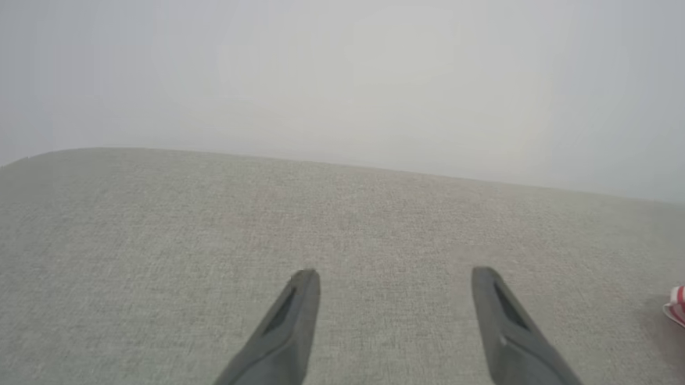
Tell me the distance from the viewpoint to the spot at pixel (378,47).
0.519 m.
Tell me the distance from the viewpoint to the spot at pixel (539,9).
0.487 m.
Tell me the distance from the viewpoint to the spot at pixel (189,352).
0.206 m.
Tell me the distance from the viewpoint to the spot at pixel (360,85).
0.545 m.
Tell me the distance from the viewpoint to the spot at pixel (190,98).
0.555 m.
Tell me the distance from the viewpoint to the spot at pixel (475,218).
0.329 m.
